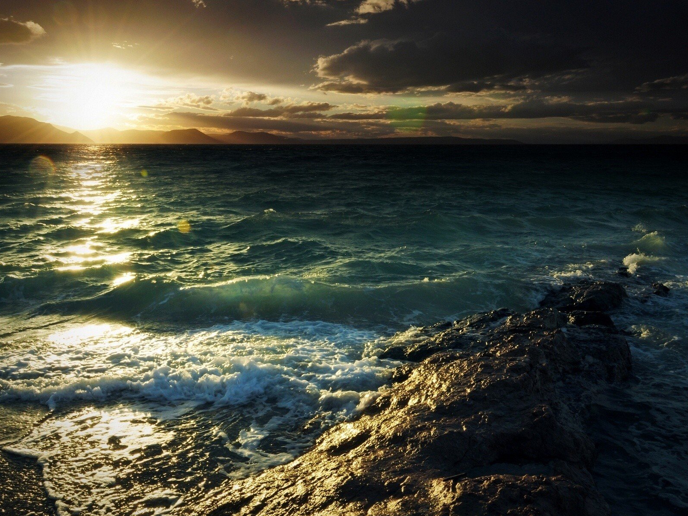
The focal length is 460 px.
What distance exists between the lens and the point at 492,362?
18.8 ft

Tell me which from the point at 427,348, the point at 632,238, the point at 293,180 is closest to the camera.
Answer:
the point at 427,348

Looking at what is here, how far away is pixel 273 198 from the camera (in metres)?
30.5

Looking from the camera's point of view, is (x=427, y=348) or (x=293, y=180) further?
(x=293, y=180)

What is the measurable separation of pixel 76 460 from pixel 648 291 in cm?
1232

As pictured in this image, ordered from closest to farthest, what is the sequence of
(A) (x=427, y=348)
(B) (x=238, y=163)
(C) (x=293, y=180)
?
(A) (x=427, y=348), (C) (x=293, y=180), (B) (x=238, y=163)

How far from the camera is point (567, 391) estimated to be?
6.08m

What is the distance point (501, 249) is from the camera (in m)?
16.9

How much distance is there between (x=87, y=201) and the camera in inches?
1132

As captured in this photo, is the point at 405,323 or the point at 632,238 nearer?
the point at 405,323

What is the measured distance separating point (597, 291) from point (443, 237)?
9051 mm

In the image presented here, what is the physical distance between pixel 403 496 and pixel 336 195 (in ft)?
96.0

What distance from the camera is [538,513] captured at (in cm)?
341

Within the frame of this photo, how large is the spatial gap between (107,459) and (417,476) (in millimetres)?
3495

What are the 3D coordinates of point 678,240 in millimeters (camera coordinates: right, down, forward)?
(13050, -700, 18843)

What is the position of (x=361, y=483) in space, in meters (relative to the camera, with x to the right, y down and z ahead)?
(0.15, 1.95, 3.99)

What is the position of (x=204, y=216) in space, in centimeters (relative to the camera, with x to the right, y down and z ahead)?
(-721, -212, 2343)

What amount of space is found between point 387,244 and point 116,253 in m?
10.0

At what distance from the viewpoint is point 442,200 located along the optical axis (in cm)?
2965

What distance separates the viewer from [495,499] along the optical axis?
3.57 meters

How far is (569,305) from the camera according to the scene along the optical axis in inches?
397

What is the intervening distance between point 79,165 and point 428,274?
6476 centimetres

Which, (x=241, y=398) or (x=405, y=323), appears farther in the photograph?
(x=405, y=323)
